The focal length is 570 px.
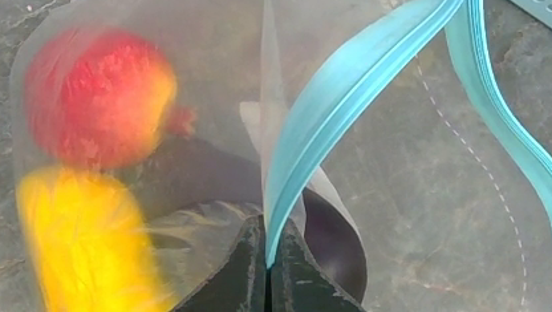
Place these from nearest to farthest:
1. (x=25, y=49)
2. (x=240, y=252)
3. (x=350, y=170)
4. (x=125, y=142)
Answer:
(x=240, y=252) → (x=125, y=142) → (x=25, y=49) → (x=350, y=170)

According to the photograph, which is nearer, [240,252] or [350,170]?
[240,252]

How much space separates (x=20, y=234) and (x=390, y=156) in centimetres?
23.3

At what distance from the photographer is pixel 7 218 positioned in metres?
0.303

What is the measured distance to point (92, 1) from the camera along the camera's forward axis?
33.6cm

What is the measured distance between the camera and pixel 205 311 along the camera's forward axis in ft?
0.289

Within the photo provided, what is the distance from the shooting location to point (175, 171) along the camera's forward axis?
295mm

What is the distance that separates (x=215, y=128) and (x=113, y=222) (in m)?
0.076

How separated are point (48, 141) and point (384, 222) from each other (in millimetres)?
212

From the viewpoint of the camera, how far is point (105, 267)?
26.2 cm

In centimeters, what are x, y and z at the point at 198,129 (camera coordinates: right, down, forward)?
(-4.2, -1.4, 30.9)

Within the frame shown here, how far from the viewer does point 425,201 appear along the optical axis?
0.392m

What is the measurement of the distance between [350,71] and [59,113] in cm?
20.5

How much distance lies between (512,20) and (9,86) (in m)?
0.364

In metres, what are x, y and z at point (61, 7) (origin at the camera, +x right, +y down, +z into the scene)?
(-0.124, -0.086, 0.333)

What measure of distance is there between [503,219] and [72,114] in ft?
0.984

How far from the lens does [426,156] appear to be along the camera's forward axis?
398 mm

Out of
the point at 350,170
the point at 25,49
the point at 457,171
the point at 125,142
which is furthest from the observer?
the point at 457,171

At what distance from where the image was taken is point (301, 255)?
0.117 m

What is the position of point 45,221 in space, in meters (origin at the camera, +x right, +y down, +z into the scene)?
(-0.112, 0.031, 0.278)

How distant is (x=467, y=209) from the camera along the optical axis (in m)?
0.401

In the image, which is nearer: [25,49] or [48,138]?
[48,138]

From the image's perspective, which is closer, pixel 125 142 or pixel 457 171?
pixel 125 142
